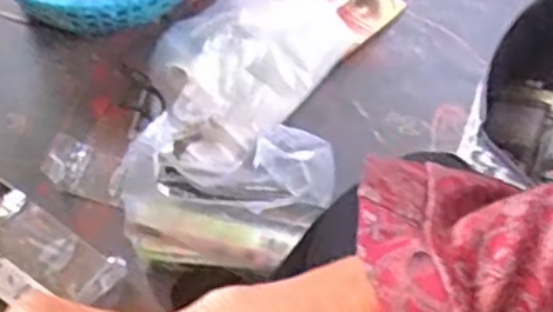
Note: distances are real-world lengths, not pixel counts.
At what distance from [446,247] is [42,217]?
25.59 inches

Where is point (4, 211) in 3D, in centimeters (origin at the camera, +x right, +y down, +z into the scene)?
(-29.5, 6.1, 88.5)

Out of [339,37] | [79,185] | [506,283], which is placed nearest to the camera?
[506,283]

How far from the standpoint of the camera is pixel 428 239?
31.8cm

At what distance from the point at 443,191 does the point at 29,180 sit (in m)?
0.664

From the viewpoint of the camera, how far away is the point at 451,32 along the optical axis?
1.055 m

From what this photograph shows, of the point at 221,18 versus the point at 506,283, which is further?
the point at 221,18

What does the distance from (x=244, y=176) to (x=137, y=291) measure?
0.537ft

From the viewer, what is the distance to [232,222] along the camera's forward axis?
83.0 centimetres

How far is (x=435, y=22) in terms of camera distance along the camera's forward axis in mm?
1063

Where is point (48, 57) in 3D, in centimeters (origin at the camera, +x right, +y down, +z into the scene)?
(-28.3, -12.2, 101.2)

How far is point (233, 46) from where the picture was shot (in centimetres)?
97.1

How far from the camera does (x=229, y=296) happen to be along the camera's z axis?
306 millimetres

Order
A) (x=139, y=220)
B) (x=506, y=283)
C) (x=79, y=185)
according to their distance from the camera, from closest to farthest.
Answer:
(x=506, y=283), (x=139, y=220), (x=79, y=185)

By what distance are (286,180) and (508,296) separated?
1.486 feet

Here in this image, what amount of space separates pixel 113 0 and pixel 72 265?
0.299 meters

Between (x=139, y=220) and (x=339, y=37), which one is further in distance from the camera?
(x=339, y=37)

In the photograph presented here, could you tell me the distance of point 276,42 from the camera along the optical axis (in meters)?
0.969

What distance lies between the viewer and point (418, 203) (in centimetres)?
33.0

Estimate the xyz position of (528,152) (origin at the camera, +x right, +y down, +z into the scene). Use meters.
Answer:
(0.256, -0.004, 0.854)

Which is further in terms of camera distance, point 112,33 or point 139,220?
point 112,33

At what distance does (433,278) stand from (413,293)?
0.034 feet

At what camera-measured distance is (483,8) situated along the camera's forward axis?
1.080 meters
